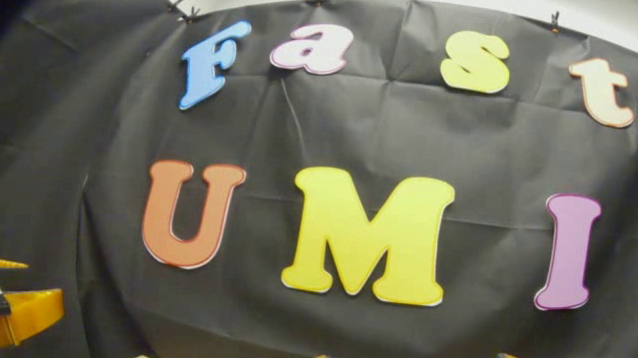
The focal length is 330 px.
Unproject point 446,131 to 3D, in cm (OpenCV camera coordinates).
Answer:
(28.4, -13.3, 68.0)

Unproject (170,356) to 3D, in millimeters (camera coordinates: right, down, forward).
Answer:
(-445, 482, 658)

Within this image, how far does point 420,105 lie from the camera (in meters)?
0.71

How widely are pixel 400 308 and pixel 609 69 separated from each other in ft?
3.38

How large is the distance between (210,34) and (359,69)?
0.53 metres

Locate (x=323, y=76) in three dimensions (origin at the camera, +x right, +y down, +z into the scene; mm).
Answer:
(-3, -302, 792)

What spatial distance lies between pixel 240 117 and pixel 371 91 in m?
0.34

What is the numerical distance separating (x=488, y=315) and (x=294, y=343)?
1.400ft

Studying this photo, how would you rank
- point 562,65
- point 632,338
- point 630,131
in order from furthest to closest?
point 562,65
point 630,131
point 632,338

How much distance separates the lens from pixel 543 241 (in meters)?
0.54

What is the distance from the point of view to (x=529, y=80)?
0.69 m

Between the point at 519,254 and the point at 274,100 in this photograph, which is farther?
the point at 274,100

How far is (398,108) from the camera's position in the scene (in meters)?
0.72

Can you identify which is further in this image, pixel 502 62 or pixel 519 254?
pixel 502 62

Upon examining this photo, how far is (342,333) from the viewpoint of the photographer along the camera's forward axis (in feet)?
1.90

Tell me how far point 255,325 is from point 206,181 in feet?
1.30

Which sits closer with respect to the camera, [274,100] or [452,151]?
[452,151]

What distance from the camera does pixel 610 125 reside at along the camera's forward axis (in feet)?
1.93

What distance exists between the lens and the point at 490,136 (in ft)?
2.16

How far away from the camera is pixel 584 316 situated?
1.545 ft

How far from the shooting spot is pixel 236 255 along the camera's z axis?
2.269ft

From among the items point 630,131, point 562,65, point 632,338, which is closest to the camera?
point 632,338

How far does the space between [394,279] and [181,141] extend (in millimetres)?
660
